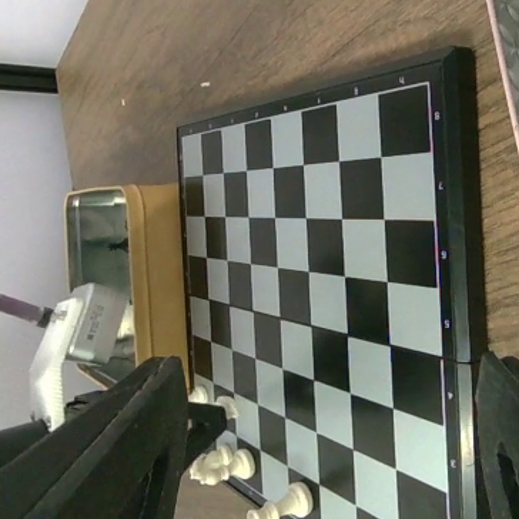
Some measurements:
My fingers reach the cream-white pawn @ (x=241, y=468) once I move 6.0 cm to the left, 26.6 cm down and 19.4 cm forward.
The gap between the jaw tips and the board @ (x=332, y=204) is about 21.8 cm.
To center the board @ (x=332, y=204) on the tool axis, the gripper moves 0.2 cm to the right and 6.7 cm down.
